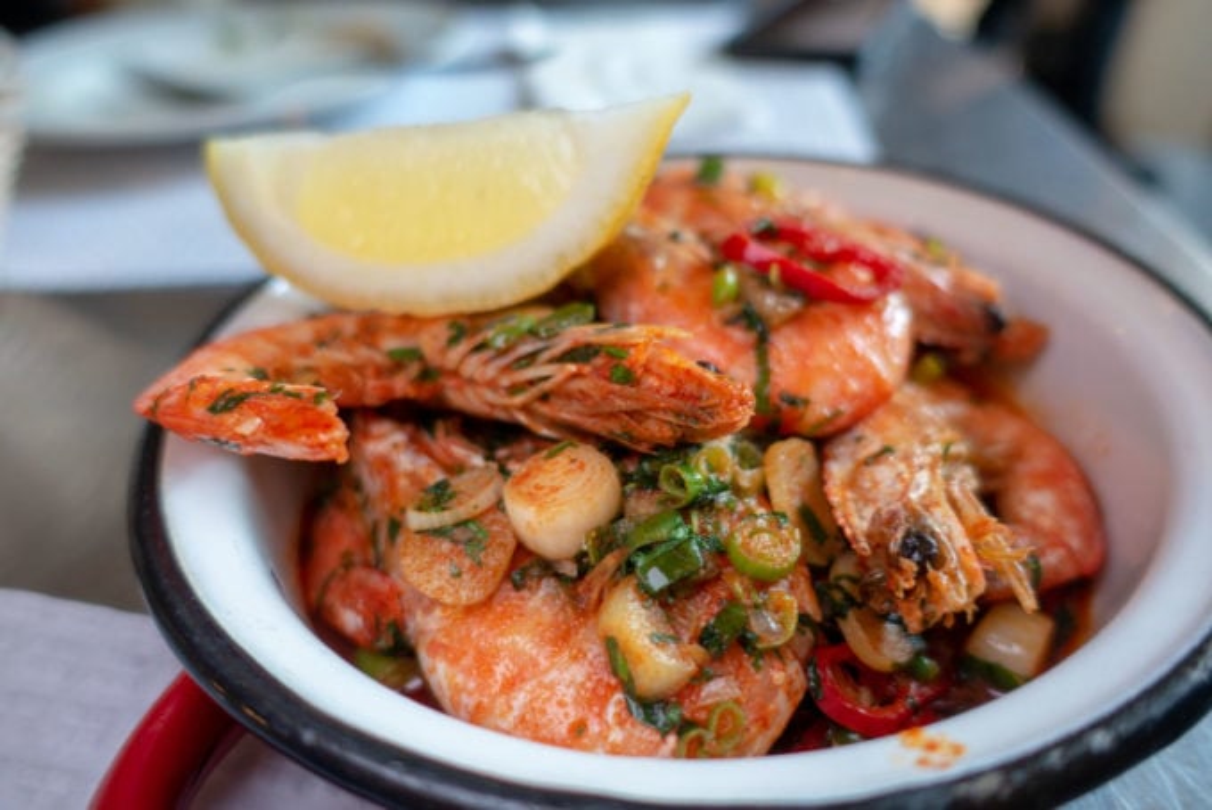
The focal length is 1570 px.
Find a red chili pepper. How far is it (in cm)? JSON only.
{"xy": [817, 254], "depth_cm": 25.8}
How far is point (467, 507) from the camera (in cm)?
23.5
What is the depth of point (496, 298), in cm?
25.0
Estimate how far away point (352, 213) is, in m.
0.26
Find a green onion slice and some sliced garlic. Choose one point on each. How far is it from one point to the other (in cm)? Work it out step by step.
Green onion slice: at (763, 546), depth ~ 22.3 cm
Sliced garlic: at (647, 641), depth ~ 21.6 cm
Offset in the image plane ~ 2.1 cm
Depth offset = 22.3 - 21.6 = 0.7 cm
Total distance = sqrt(offset in the image plane**2 + depth offset**2) = sqrt(2.1**2 + 0.7**2) = 2.2 cm
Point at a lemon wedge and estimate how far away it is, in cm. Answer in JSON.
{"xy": [441, 202], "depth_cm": 25.9}
